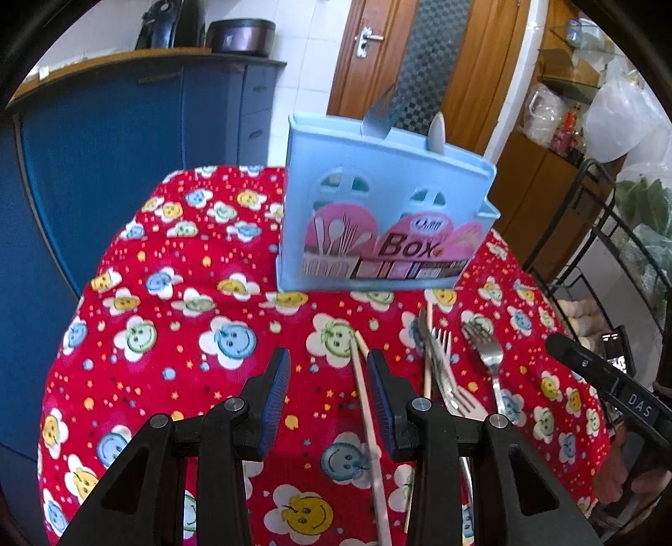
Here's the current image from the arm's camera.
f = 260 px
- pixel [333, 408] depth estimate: 156 millimeters.
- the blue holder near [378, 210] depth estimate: 166 millimeters.
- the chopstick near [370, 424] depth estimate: 145 millimeters.
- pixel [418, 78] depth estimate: 901 millimeters.
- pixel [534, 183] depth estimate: 732 millimeters.
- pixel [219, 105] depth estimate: 656 millimeters.
